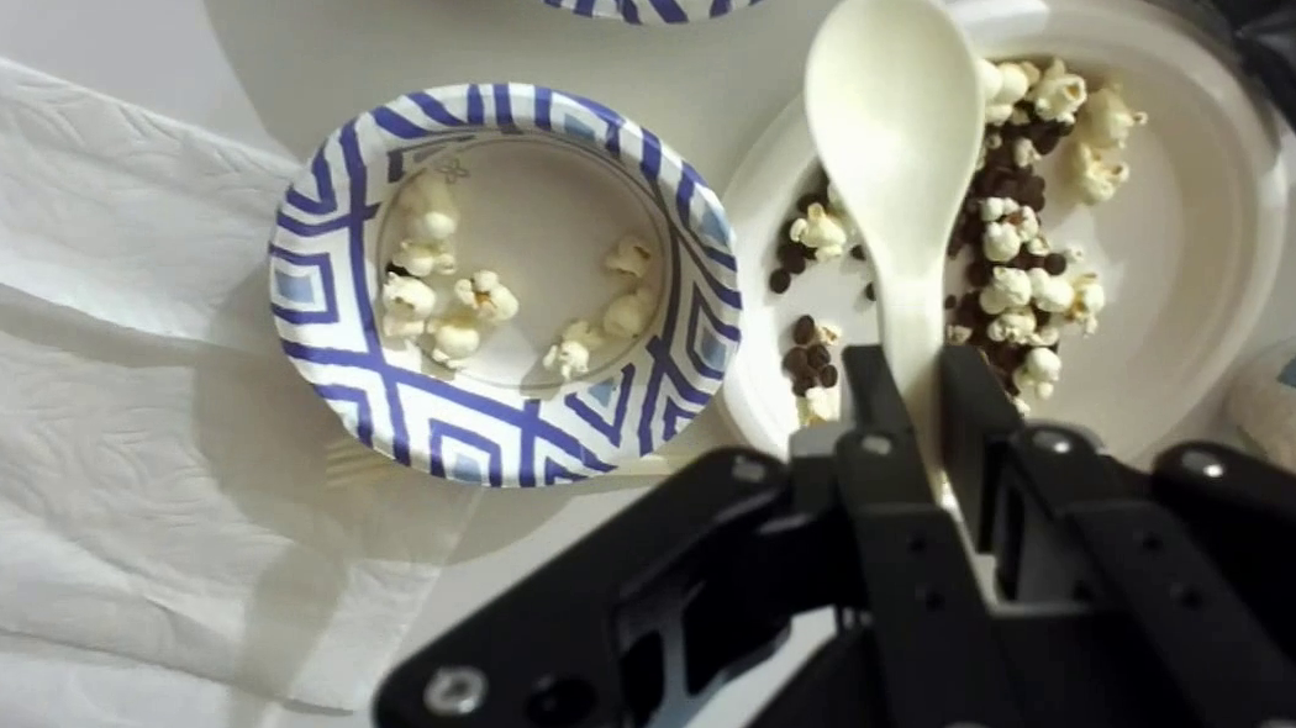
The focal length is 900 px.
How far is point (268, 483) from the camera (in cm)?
35.9
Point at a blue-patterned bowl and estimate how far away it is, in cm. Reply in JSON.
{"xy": [481, 430], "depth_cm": 33.6}
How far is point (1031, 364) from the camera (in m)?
0.365
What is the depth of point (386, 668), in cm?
42.0
